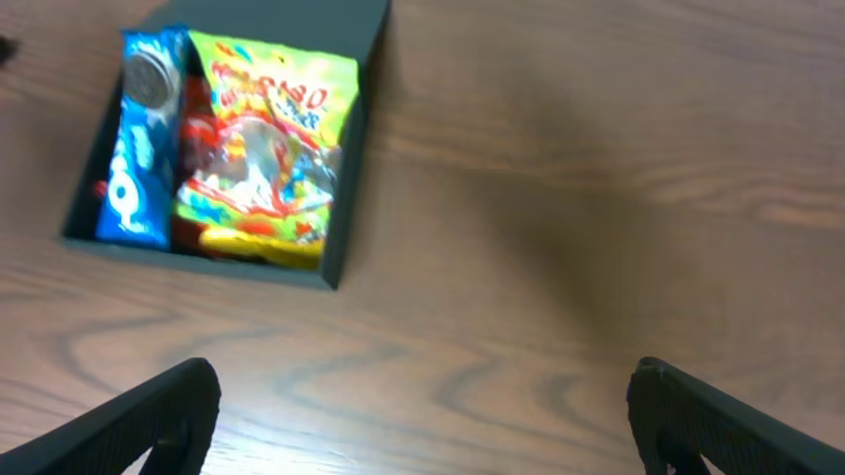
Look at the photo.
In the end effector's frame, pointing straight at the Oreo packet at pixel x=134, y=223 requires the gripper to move down.
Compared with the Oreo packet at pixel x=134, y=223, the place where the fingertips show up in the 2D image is lower.
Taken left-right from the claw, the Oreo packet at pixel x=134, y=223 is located 8.3 inches to the left.
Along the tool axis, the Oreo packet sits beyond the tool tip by 8.4 inches.
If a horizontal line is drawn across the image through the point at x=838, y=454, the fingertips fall above it.
